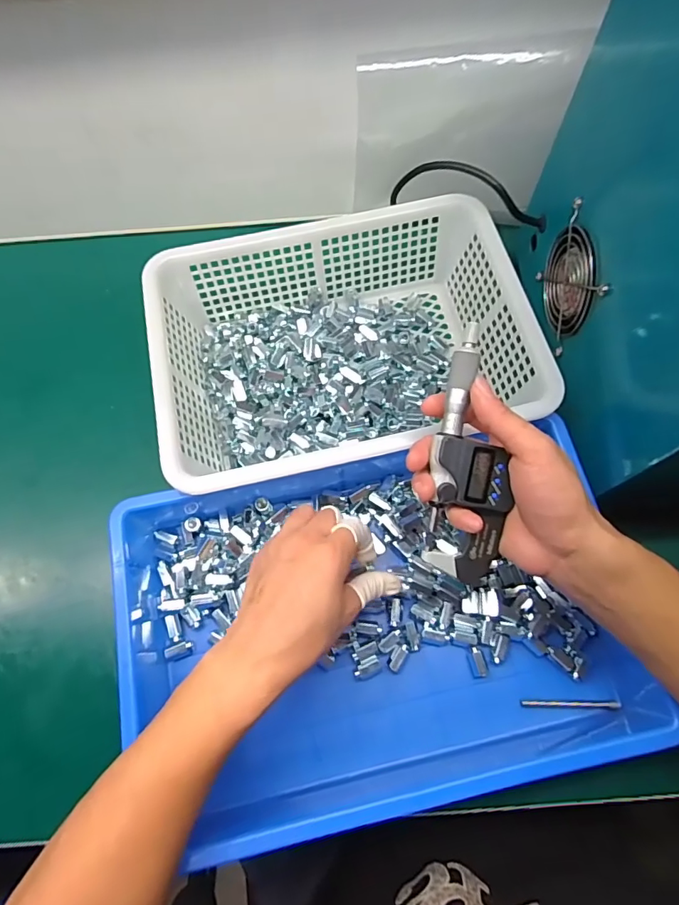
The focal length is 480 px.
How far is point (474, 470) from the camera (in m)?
0.303
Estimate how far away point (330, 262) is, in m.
0.400
